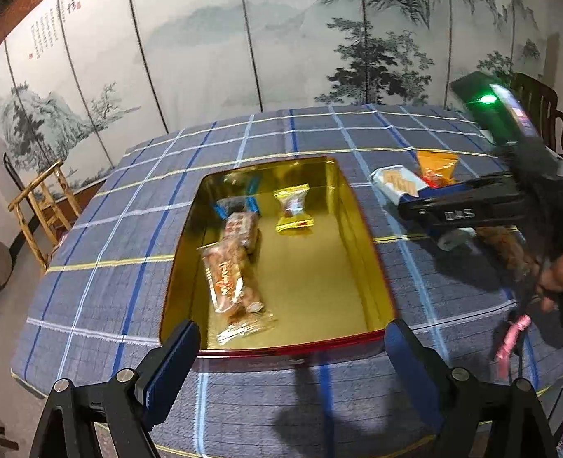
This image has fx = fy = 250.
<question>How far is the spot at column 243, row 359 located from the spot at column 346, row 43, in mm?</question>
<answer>1191 millimetres</answer>
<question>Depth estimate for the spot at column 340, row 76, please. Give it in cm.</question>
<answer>98.3 centimetres</answer>
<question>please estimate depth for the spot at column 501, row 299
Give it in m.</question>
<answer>0.185 metres</answer>
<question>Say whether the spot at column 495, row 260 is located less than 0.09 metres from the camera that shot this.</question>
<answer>No</answer>
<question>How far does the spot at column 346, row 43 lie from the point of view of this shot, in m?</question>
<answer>0.869 metres</answer>
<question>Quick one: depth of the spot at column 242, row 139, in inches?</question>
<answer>20.5 inches</answer>
